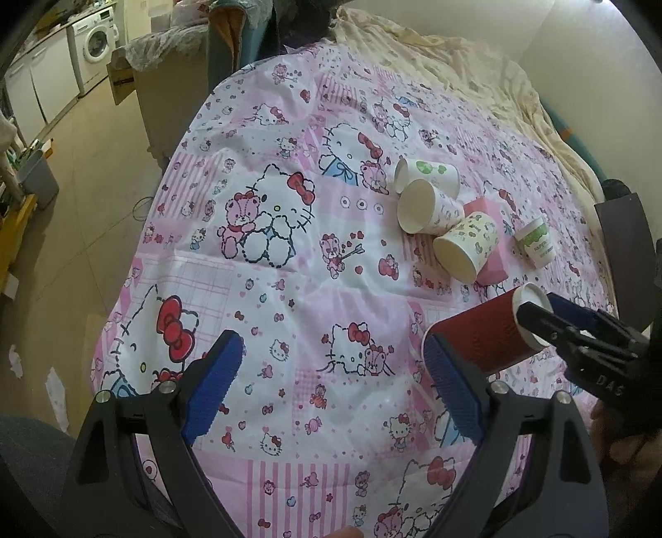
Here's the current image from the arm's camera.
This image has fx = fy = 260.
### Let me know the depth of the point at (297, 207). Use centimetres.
about 28.0 cm

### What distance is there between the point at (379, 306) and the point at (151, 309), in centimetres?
about 22.8 cm

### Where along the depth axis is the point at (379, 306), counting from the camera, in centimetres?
about 26.0 cm

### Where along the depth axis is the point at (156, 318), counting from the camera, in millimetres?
about 183 mm

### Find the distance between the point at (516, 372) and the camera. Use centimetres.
about 26.3 cm

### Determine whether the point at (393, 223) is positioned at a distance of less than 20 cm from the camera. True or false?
false

